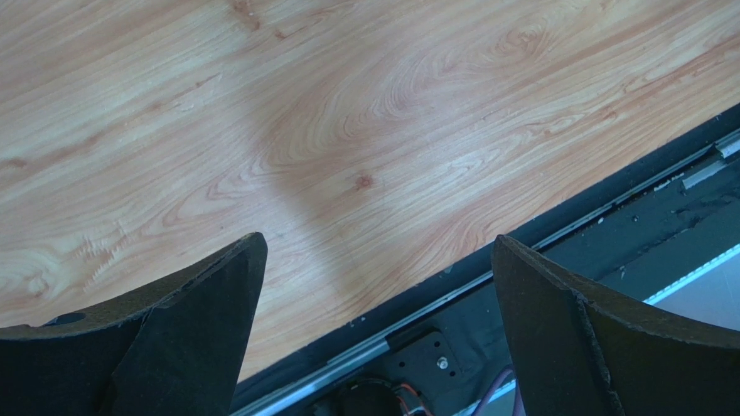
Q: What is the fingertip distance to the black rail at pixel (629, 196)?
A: Approximately 393 millimetres.
